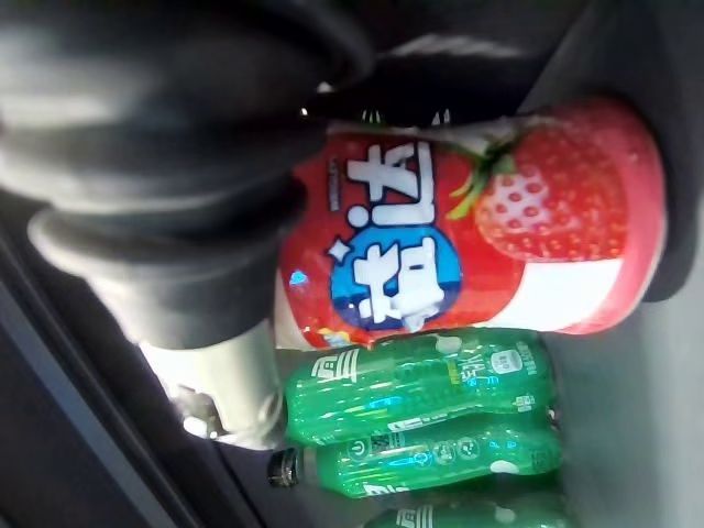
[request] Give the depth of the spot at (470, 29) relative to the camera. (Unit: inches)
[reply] 4.7 in
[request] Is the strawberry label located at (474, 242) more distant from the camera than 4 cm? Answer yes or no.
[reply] yes
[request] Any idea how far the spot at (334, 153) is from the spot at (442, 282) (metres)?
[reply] 0.040 m
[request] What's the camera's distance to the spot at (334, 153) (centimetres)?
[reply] 7.9 cm
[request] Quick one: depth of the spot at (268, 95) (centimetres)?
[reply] 5.2 cm
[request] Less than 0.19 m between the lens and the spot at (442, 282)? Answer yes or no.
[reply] yes
